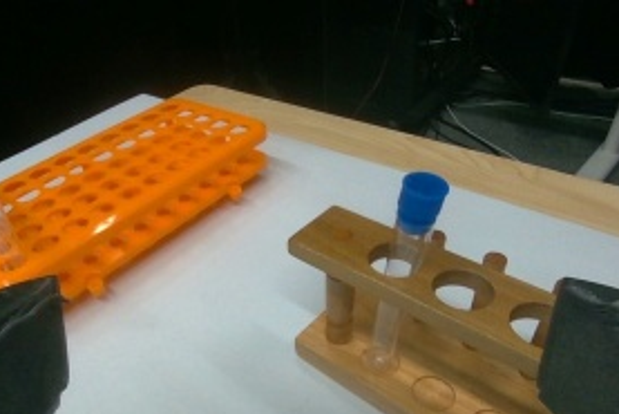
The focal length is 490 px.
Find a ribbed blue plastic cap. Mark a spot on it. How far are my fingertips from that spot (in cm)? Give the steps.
Where the fingertips would meet: at (290, 296), depth ≈ 11.2 cm
Ribbed blue plastic cap: at (425, 189), depth ≈ 17.0 cm
Ahead = object depth - fingertip depth = 17.0 - 11.2 = 5.8 cm
Right of the fingertips ≈ 5.2 cm
Down from the fingertips ≈ -3.4 cm
Total distance = sqrt(ahead^2 + right^2 + down^2) = sqrt(5.8^2 + 5.2^2 + (-3.4)^2) = 8.5 cm
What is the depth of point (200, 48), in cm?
153.4
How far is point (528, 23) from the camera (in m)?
1.53
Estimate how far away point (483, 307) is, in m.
0.18
